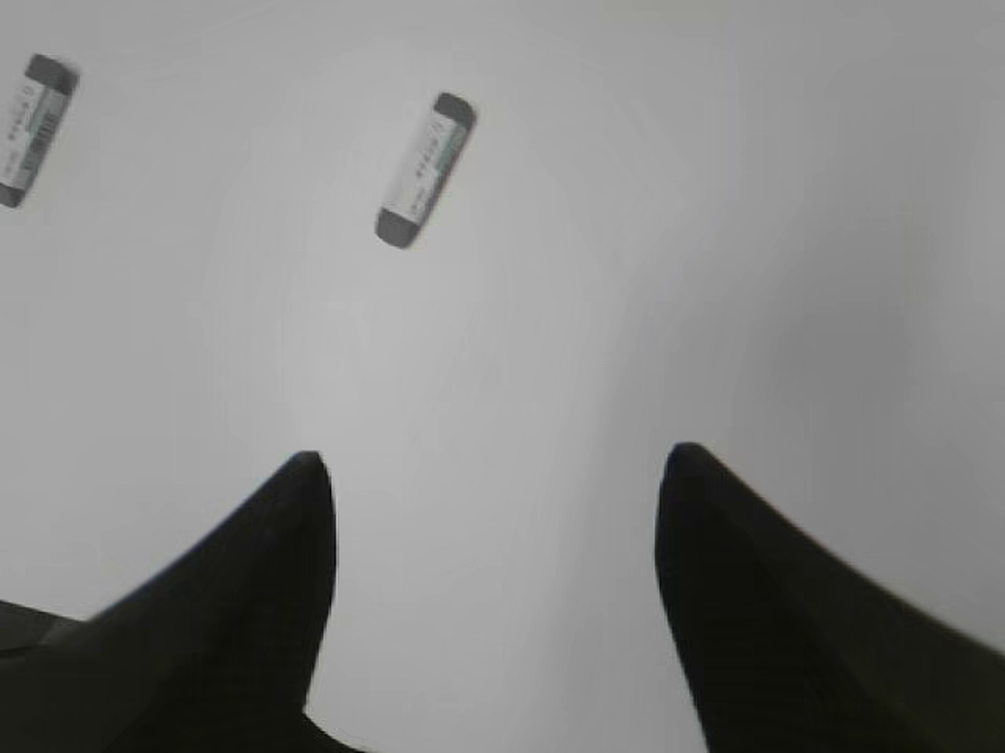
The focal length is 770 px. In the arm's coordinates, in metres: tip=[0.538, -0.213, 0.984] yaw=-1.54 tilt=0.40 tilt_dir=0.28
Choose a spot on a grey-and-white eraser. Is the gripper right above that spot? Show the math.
Grey-and-white eraser: at (427, 165)
Where the gripper would land: (538, 391)
Gap right in the picture ≈ -0.044 m
Gap up in the picture ≈ 0.091 m
Picture right, in the arm's axes = (cos(yaw), sin(yaw)) = (cos(-1.54), sin(-1.54)) = (0.031, -1.000)
Picture up, in the arm's axes = (-sin(yaw), cos(yaw)) = (1.000, 0.031)
Move = gap right × picture right + gap up × picture up = -0.044 × (0.031, -1.000) + 0.091 × (1.000, 0.031) = (0.090, 0.047) m
New position = tip + move = (0.538, -0.213) + (0.090, 0.047) = (0.628, -0.166) m
Distance to move = √(0.090² + 0.047²) = 0.102 m
Lined up (within 0.02 m)? 0.102 ≥ 0.02, so no
